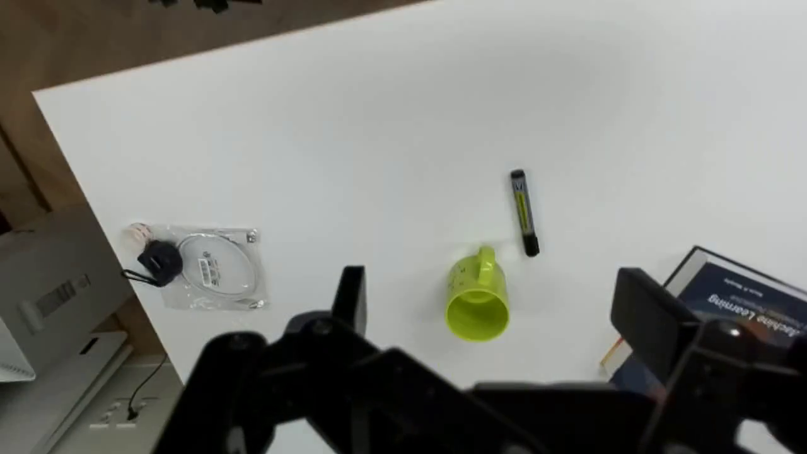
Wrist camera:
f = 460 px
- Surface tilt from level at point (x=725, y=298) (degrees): 1
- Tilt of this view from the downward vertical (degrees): 26
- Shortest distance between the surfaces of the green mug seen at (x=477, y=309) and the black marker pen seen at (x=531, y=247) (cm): 4
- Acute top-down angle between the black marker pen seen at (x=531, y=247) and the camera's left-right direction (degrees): 74
